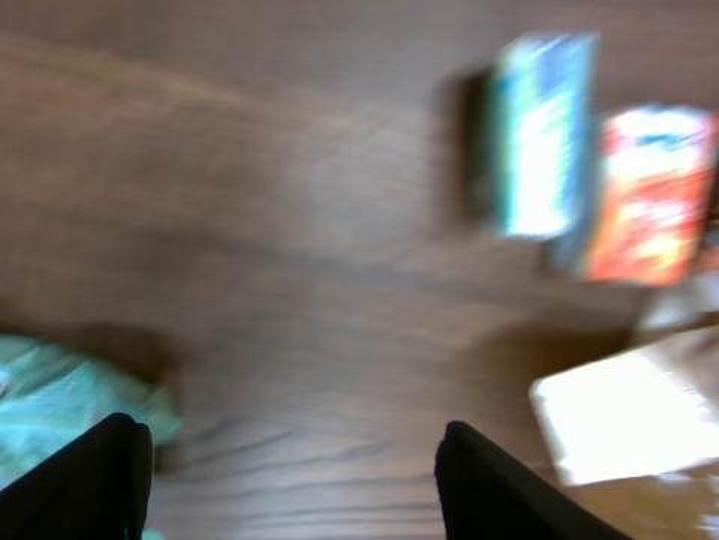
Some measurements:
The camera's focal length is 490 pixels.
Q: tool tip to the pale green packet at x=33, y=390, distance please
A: From the end effector fingertips to the pale green packet at x=33, y=390 it is 17.9 centimetres.
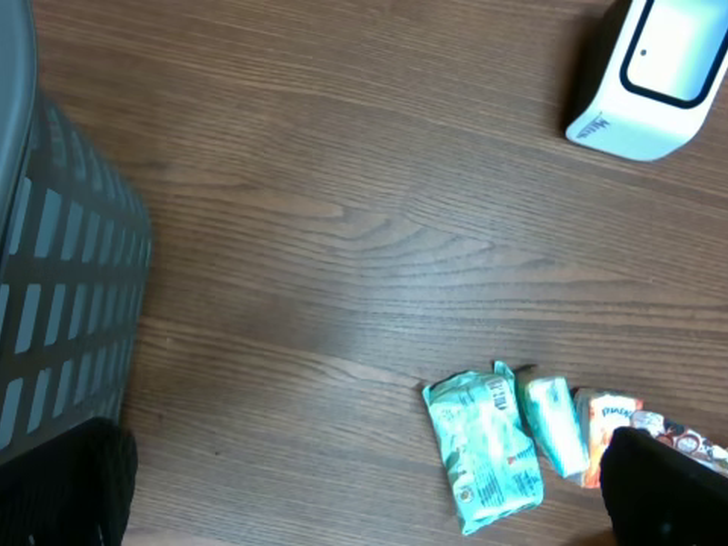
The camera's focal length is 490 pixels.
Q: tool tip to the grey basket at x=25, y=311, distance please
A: From the end effector fingertips to the grey basket at x=25, y=311 it is 14.8 centimetres.
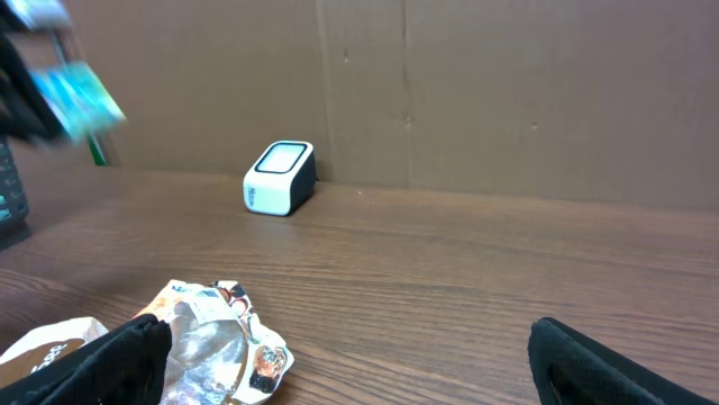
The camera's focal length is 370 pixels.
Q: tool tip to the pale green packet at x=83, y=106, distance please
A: From the end effector fingertips to the pale green packet at x=83, y=106 it is 36.8 centimetres.
